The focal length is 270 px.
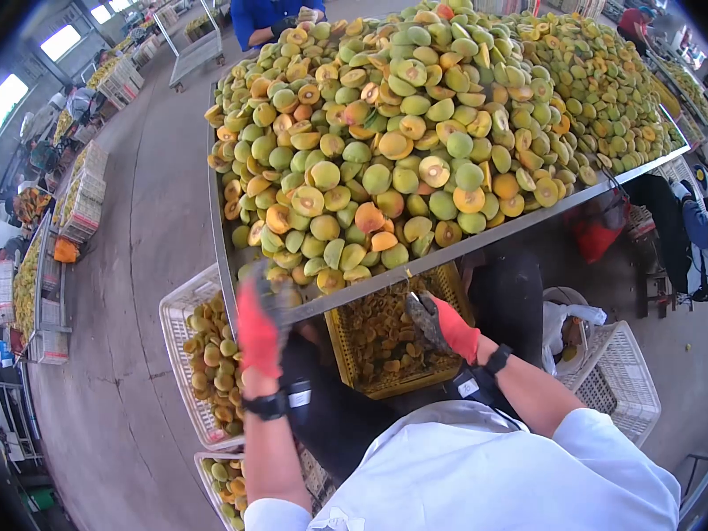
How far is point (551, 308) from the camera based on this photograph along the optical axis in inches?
21.71

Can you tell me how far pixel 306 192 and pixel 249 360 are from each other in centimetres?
31.4

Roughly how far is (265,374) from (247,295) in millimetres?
119

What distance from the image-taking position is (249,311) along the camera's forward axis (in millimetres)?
366

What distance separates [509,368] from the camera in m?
0.34

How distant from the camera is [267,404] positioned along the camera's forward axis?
31.5cm

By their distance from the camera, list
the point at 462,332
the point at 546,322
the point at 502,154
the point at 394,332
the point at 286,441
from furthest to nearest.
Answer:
the point at 394,332
the point at 546,322
the point at 502,154
the point at 462,332
the point at 286,441

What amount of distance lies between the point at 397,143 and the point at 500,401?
484 mm

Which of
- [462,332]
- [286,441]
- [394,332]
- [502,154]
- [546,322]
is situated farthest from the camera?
[394,332]

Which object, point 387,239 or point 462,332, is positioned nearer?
point 462,332

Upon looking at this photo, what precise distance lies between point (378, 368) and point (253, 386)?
0.49 metres

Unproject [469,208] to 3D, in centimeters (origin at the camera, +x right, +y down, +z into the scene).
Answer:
(21.6, -11.0, 47.3)

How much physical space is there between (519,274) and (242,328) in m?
0.46

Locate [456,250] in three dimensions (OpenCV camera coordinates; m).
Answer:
(0.190, -0.030, 0.479)

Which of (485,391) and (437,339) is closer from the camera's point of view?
(485,391)

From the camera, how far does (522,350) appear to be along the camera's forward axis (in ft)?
1.28

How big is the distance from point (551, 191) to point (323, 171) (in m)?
0.48

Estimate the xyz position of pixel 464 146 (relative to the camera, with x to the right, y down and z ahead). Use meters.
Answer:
(0.202, -0.223, 0.439)

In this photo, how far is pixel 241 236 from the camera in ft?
1.98

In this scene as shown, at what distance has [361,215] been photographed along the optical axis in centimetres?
49.2

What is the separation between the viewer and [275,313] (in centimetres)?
36.2

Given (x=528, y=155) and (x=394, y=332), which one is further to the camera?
(x=394, y=332)

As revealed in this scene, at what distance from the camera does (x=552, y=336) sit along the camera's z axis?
54.1 cm
